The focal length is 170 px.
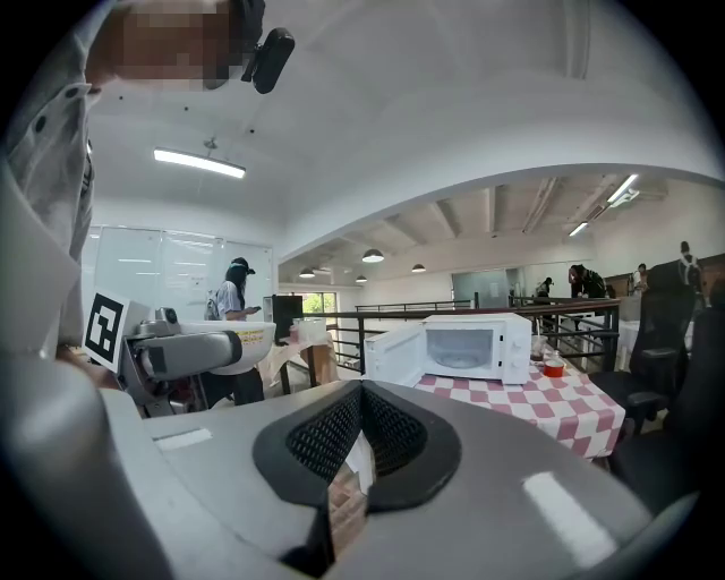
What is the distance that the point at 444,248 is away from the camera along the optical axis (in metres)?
5.86

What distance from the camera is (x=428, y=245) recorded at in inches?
243.65

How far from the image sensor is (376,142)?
1888 millimetres

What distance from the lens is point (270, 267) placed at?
10.288 feet

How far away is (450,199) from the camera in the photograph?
12.874ft

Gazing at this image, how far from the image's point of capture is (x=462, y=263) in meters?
5.50

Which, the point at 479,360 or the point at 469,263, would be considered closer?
the point at 479,360

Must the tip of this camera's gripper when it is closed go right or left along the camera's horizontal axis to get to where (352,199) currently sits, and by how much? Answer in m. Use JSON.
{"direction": "left", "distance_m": 0.134}

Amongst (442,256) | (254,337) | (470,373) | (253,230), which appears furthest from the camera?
(442,256)

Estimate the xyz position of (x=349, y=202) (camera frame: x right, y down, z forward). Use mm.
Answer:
(-189, -1187, 2152)

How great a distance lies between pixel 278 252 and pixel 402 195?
2.67 m

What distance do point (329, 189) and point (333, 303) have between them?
4527mm

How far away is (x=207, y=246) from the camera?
7.554 ft

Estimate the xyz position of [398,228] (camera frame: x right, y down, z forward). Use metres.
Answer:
(1.057, -1.893, 4.991)

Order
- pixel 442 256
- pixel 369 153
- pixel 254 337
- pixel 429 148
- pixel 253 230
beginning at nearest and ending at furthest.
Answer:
pixel 254 337 → pixel 429 148 → pixel 369 153 → pixel 253 230 → pixel 442 256

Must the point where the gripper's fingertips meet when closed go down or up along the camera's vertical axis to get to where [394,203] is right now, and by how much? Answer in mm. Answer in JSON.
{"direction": "up", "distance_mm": 1001}

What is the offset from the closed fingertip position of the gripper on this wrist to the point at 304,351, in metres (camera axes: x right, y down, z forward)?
(-0.806, 0.790, 2.097)

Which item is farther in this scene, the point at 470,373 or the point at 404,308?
the point at 404,308

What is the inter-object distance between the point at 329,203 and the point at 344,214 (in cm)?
46.1

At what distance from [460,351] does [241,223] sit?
3736 millimetres

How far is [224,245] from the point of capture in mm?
2512

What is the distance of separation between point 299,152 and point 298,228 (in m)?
1.33

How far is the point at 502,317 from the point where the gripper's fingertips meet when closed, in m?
0.75

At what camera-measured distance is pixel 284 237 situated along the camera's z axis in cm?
324.6

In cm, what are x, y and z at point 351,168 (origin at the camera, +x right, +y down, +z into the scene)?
(-16.9, -175.4, 215.1)

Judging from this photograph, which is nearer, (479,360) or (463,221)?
(479,360)

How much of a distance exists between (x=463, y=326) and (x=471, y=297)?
6.15 meters
